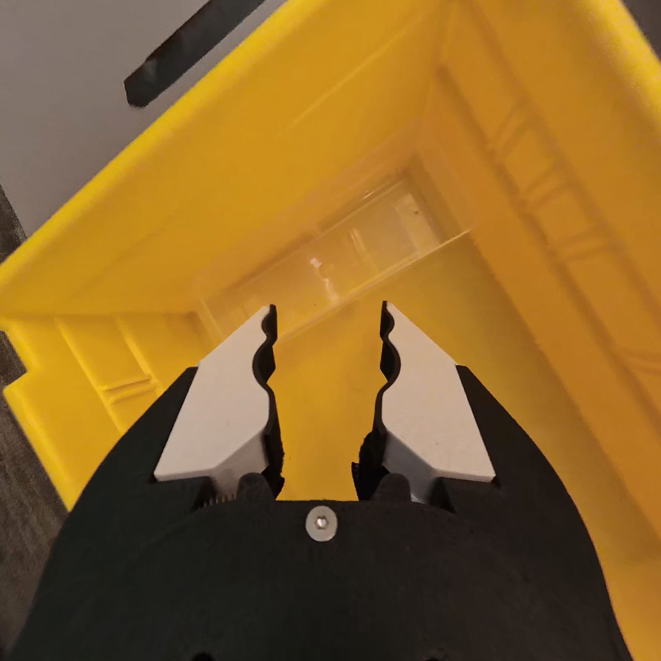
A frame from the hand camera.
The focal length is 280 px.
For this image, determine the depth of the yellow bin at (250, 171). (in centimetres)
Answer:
Roughly 11.2 cm
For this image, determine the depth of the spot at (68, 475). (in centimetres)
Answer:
Roughly 10.3 cm
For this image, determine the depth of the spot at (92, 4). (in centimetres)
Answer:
Roughly 19.9 cm
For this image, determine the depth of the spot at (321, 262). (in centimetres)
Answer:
Roughly 18.1 cm
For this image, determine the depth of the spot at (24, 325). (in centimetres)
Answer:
Roughly 11.6 cm
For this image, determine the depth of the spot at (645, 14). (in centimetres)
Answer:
Roughly 14.0 cm
